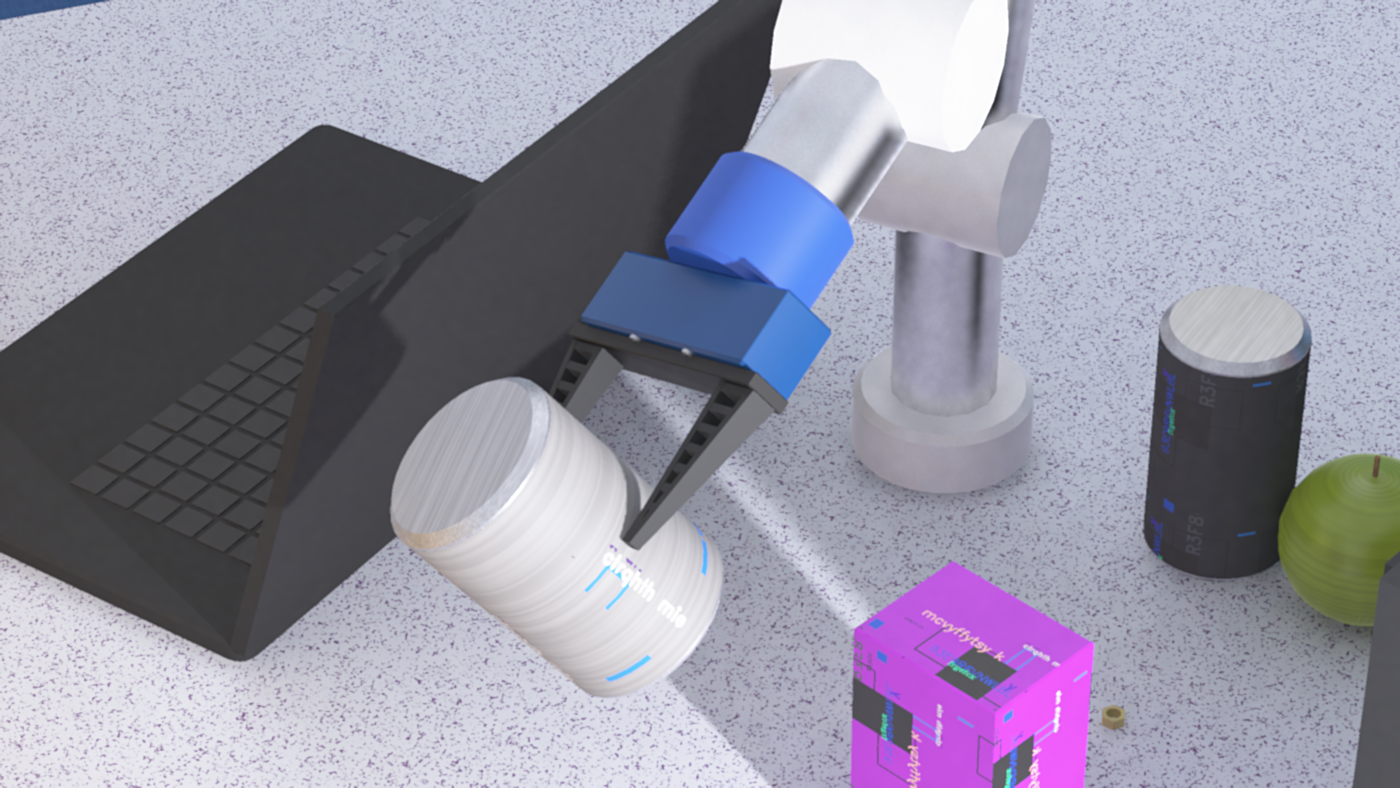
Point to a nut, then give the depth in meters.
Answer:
(1113, 713), 1.581 meters

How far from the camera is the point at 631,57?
6.627ft

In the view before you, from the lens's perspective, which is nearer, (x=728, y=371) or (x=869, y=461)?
(x=728, y=371)

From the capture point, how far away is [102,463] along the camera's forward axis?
171.0 centimetres

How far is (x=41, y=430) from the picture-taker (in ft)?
5.685

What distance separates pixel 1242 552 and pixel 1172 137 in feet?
1.222

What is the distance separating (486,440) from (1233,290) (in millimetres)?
446

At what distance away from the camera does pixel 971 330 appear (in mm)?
1671

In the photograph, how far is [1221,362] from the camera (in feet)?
5.194

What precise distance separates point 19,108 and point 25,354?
246 millimetres

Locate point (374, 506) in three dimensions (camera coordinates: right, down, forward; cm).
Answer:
(-14.4, 5.0, 163.4)

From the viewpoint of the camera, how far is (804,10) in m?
1.377

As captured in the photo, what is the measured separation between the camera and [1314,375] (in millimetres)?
1779

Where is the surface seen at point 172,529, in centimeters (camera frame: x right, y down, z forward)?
(-23.9, 6.1, 167.1)

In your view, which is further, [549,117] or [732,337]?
[549,117]

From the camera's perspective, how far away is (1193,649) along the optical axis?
5.308 ft

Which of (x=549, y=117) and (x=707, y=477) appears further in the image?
(x=549, y=117)

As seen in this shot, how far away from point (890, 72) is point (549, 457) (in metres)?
0.200
